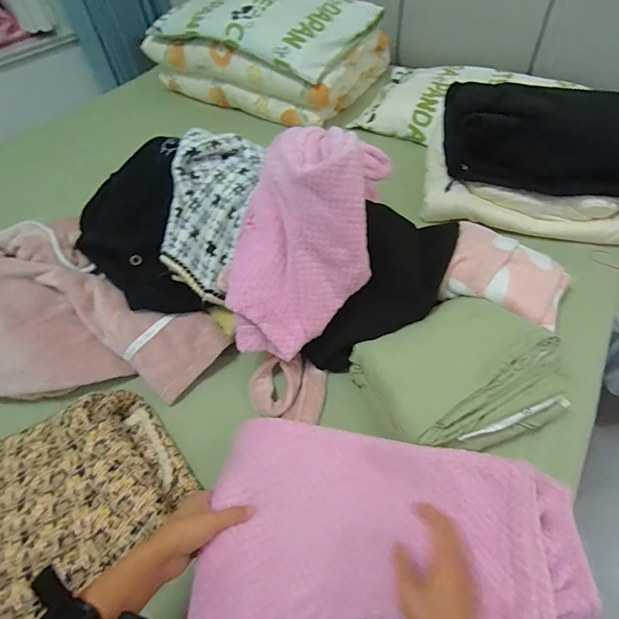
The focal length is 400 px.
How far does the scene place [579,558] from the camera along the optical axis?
0.46 metres

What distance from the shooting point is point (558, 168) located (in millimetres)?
814

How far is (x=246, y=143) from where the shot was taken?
0.79 metres

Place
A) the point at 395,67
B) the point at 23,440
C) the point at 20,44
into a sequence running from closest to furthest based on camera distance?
1. the point at 23,440
2. the point at 395,67
3. the point at 20,44

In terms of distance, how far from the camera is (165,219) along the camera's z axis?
745mm

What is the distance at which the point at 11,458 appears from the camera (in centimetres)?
59.8

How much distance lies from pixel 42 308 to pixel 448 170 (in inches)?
33.66

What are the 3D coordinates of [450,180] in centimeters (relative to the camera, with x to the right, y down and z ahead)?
(32.3, -29.6, 87.6)

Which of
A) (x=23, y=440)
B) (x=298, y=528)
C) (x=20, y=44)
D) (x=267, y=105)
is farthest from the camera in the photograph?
(x=20, y=44)

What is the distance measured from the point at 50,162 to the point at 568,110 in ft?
4.89

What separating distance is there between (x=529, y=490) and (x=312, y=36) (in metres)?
1.21

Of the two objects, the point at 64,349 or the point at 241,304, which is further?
the point at 64,349

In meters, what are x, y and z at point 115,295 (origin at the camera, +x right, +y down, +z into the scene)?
(-0.333, -0.027, 0.726)

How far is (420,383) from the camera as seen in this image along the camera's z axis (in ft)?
1.94

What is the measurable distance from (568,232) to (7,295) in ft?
3.58

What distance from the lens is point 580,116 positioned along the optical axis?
0.76 metres

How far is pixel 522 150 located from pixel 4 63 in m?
2.23

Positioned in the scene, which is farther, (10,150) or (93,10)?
(93,10)

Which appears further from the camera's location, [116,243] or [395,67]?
[395,67]

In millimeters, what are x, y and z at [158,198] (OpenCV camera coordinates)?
(-281, -211, 770)

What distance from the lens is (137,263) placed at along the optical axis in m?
0.76

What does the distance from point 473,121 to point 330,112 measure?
0.63 meters

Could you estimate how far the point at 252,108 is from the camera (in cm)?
127.1
